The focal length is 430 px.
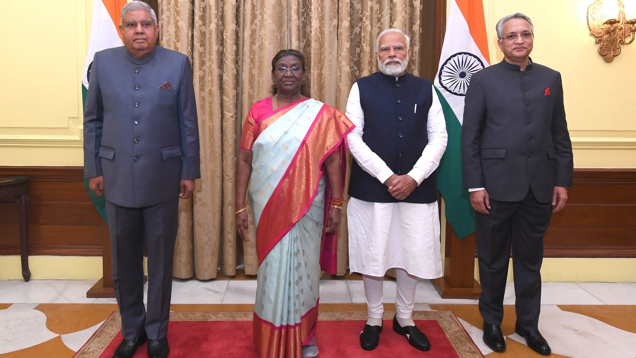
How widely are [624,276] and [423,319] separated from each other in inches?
72.3

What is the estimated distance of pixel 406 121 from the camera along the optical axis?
86.8 inches

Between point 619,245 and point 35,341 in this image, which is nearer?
point 35,341

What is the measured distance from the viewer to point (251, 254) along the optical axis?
3.27 m

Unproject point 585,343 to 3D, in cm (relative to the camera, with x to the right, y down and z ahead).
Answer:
(147, 90, 234)

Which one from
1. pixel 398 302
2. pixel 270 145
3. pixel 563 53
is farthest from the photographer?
pixel 563 53

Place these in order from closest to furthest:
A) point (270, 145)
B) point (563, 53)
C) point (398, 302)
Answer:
point (270, 145) < point (398, 302) < point (563, 53)

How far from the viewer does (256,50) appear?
3121mm

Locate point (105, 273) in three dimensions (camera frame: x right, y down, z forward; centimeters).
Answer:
(-147, 65, 295)

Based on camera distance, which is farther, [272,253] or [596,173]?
[596,173]

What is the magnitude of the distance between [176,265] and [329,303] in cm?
122

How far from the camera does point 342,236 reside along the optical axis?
3.32 meters

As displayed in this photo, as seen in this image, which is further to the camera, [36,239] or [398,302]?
[36,239]

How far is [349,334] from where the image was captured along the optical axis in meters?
2.42

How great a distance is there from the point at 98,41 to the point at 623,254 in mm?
4042

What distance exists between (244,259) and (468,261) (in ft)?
5.44

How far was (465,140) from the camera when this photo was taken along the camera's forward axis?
2238 mm

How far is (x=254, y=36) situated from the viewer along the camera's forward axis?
314cm

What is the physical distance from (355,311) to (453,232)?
0.89 meters

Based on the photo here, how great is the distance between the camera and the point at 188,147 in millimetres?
2111

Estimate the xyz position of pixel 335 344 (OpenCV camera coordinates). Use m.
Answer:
(0.09, 0.89, 2.29)

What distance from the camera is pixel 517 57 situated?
7.09 feet

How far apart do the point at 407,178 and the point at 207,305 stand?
1.60 m
